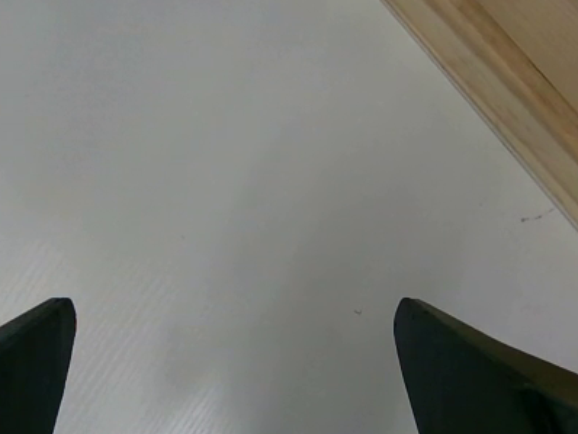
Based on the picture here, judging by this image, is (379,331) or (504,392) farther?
(379,331)

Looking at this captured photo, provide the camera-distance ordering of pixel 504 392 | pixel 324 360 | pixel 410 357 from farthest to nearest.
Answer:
pixel 324 360
pixel 410 357
pixel 504 392

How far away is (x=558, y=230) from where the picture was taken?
0.375m

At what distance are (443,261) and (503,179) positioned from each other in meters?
0.069

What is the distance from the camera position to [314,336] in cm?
34.8

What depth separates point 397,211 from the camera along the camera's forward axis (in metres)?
0.371

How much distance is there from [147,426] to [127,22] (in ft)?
0.879

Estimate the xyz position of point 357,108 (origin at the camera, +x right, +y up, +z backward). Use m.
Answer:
(0.045, 0.072, -0.385)

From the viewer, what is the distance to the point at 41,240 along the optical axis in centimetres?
35.0

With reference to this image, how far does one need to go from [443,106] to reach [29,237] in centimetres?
28.4

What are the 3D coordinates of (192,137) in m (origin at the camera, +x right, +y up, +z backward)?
(-0.064, 0.052, -0.373)

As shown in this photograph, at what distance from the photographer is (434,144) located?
383 mm

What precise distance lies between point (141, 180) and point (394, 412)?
213 millimetres

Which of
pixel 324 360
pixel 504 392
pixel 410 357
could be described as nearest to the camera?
pixel 504 392

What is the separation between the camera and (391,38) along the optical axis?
1.309 ft

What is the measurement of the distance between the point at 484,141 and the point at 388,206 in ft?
0.258

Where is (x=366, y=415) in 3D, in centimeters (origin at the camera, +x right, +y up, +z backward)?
(4.6, -11.9, -34.0)

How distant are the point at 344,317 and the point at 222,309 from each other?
0.075 m

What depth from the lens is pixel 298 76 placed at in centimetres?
38.8

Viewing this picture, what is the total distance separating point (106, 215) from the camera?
1.171ft

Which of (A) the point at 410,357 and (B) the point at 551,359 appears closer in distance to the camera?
(A) the point at 410,357

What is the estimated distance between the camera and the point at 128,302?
0.345 metres

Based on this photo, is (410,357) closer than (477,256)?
Yes
